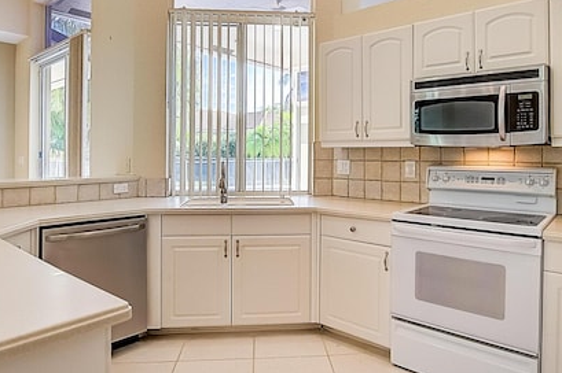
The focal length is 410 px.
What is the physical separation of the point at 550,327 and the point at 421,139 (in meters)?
1.18

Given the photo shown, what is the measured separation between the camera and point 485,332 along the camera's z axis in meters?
2.04

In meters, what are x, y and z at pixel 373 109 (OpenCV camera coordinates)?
(0.64, -0.54, 2.76)

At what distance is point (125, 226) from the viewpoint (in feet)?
8.51

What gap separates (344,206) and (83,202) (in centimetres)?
184

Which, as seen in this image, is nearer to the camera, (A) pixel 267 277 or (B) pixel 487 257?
(B) pixel 487 257

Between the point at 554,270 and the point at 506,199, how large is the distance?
604 millimetres

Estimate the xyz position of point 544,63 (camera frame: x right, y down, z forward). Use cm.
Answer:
(140, -65, 203)

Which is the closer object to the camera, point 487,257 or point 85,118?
point 487,257

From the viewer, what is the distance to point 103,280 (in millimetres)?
2524

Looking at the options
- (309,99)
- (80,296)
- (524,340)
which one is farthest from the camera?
(309,99)

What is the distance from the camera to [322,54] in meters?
3.03

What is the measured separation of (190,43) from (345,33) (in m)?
1.25

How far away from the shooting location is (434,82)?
2.40m

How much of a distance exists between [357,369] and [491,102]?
1701 millimetres

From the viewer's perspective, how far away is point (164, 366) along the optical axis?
2.49m

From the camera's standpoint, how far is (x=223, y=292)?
9.11 feet

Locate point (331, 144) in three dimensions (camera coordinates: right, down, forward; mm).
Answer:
(389, -323, 3030)

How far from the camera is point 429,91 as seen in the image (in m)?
2.42

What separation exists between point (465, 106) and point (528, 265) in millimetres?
931

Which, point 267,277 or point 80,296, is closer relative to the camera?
point 80,296

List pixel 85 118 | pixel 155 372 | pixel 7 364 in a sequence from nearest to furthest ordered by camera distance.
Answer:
pixel 7 364
pixel 155 372
pixel 85 118

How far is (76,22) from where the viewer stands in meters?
4.70
